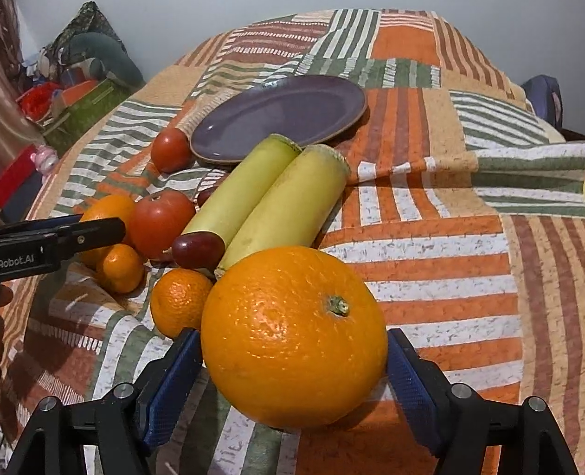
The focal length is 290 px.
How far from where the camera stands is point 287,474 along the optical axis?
7.5cm

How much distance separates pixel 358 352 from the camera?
0.082 m

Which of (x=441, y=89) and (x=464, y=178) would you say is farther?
(x=441, y=89)

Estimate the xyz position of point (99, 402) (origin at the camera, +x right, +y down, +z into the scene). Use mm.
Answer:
(-56, 46, 58)

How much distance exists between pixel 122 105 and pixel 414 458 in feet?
1.886

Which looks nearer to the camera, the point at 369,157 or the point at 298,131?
the point at 369,157

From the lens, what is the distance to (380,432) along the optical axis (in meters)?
0.089

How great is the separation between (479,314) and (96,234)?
0.722 feet

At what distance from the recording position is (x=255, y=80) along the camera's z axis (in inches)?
16.31

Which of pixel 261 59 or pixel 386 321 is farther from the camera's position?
pixel 261 59

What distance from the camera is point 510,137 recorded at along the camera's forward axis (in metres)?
0.212

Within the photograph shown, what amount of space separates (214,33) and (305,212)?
1.437m

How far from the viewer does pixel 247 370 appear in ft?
0.253

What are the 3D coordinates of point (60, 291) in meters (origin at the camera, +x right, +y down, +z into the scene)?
(-0.163, 0.033, 0.150)

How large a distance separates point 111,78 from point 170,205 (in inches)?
63.69

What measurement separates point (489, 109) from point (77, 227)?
0.388m

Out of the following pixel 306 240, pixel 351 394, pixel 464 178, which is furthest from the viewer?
pixel 464 178

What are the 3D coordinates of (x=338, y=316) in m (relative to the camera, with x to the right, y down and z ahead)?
(0.014, 0.024, 0.086)

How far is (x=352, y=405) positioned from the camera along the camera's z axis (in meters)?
0.081

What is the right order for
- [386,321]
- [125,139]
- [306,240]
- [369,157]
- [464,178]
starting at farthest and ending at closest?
1. [125,139]
2. [369,157]
3. [464,178]
4. [306,240]
5. [386,321]

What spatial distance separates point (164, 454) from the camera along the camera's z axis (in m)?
0.077

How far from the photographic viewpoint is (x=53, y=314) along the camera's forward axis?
14.2 centimetres

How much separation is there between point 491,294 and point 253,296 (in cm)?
12.0
